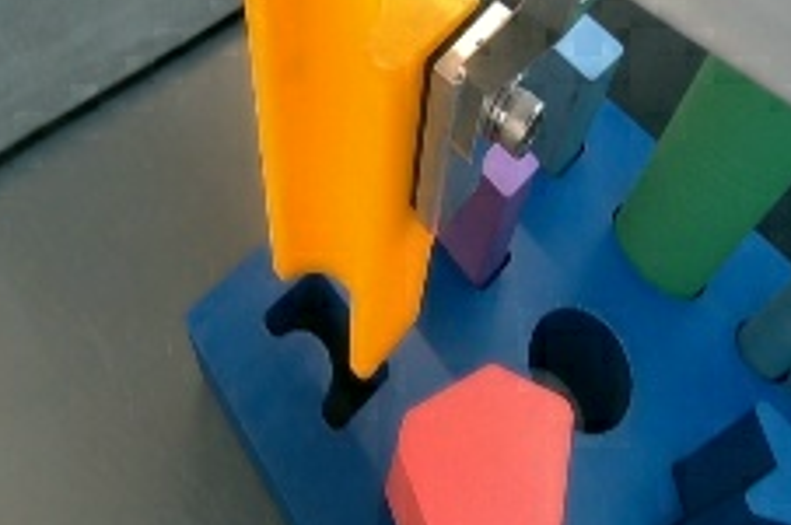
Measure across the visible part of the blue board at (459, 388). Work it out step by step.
Actual size ≈ 23.6 cm
Endpoints: (215, 388), (782, 388)
Size in the image = 782 − 215 = 567 px
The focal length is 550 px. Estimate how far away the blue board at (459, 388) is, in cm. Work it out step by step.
Depth = focal length × actual size / size in the image = 550 × 23.6 / 567 = 22.9 cm
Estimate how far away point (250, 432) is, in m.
0.214
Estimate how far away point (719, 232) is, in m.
0.217
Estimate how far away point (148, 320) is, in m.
0.289
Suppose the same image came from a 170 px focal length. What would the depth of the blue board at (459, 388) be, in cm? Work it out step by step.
Depth = focal length × actual size / size in the image = 170 × 23.6 / 567 = 7.1 cm
